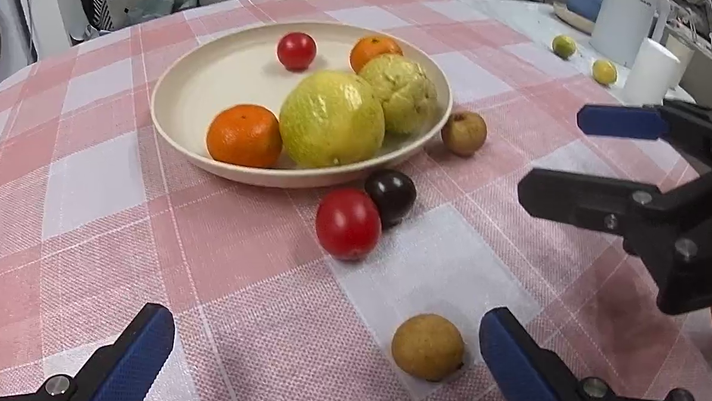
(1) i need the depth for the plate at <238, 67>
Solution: About 27.5cm.
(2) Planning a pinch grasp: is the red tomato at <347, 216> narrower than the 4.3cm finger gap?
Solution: Yes.
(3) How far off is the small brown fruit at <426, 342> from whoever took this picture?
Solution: About 11.6cm.
